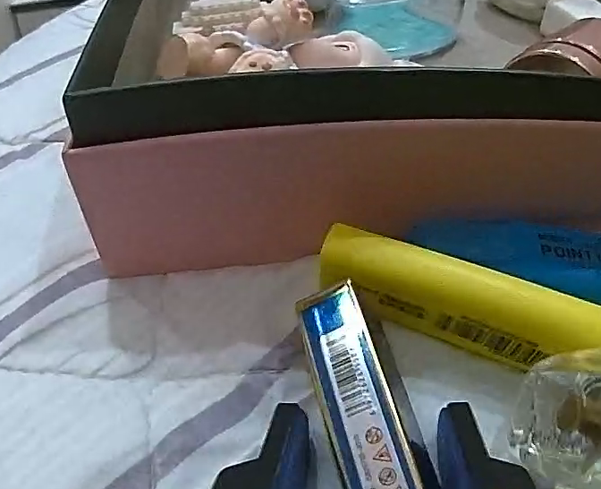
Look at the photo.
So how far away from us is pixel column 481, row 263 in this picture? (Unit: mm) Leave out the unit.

137

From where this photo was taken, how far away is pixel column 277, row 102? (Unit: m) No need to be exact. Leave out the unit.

0.12

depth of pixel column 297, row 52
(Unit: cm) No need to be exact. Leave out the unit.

15

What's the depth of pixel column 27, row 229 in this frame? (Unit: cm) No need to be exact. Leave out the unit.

16

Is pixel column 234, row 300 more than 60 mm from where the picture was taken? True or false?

True.

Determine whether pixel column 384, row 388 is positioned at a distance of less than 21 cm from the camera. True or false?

True.

